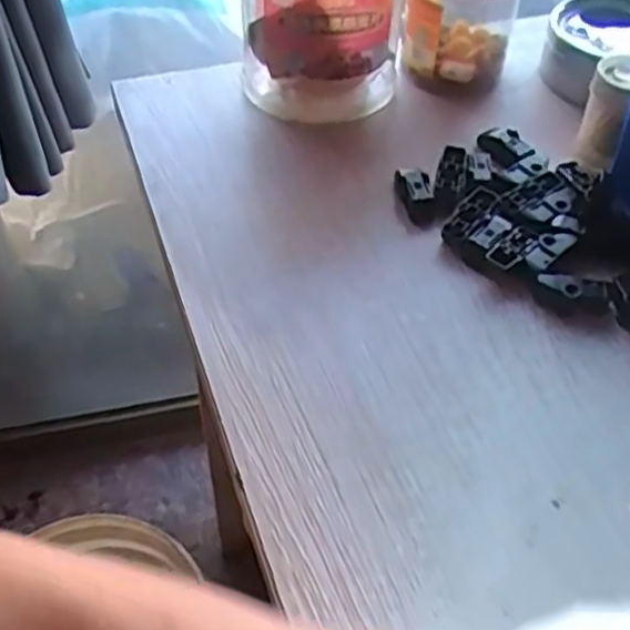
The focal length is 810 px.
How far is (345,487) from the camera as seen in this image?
411 mm

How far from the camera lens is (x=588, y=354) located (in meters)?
0.469

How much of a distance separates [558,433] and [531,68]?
34.2 centimetres

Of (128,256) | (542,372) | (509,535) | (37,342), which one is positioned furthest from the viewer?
(128,256)

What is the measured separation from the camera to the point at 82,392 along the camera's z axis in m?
1.205

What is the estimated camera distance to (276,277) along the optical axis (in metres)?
0.511

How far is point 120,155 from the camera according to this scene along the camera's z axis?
1.232 metres

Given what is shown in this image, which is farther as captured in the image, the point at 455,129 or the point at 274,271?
the point at 455,129

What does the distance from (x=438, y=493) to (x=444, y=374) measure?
0.077m

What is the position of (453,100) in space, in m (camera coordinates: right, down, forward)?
(0.110, -0.170, 0.633)

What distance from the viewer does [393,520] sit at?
398mm

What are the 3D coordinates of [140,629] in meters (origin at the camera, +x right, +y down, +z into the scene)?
(-0.063, 0.114, 0.299)

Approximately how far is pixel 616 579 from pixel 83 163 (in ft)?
3.427

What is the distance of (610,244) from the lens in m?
0.500

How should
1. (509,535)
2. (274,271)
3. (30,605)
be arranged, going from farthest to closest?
(274,271), (509,535), (30,605)

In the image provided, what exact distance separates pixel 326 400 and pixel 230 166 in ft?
0.724

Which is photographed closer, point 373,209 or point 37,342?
point 373,209

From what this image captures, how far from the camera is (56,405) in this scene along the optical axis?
1.208 metres

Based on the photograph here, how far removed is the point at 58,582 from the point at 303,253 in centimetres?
27.6

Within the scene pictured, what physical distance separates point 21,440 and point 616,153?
991 millimetres

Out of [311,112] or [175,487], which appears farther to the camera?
[175,487]

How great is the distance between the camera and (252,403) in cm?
43.6

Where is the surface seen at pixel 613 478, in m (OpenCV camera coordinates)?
(0.156, 0.085, 0.415)
